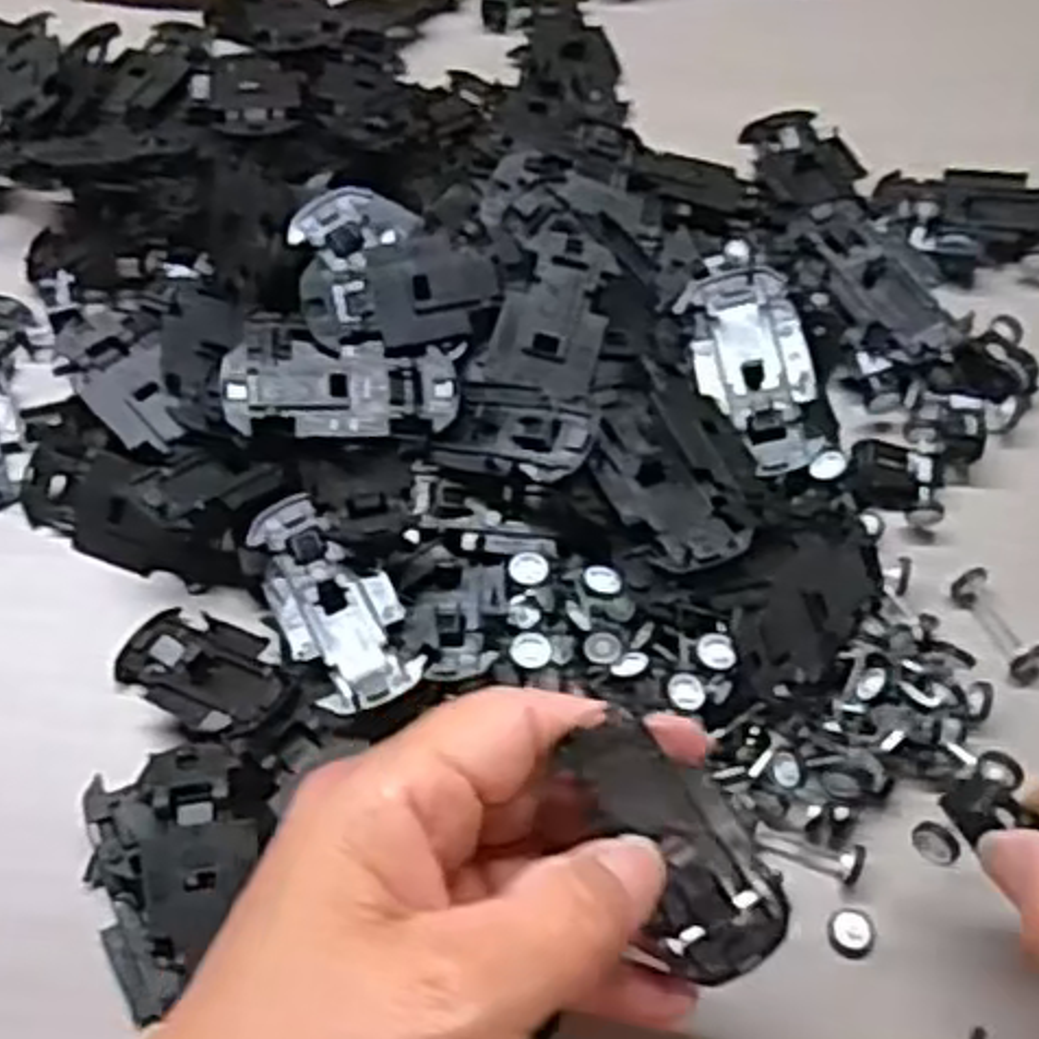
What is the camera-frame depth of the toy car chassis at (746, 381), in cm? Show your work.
Edge pixels: (723, 260), (785, 476)
Physical size parallel to the image plane ≈ 6.5 cm
Size in pixels = √((785 - 723)² + (476 - 260)²) = 225 px
Focal length ≈ 1260 px
Depth = focal length · physical size / size in pixels = 1260 · 6.5 / 225 = 36.4 cm
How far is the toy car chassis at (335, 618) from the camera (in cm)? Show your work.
Edge pixels: (280, 500), (383, 708)
Physical size parallel to the image plane ≈ 6.2 cm
Size in pixels = √((383 - 280)² + (708 - 500)²) = 232 px
Depth = focal length · physical size / size in pixels = 1260 · 6.2 / 232 = 33.7 cm
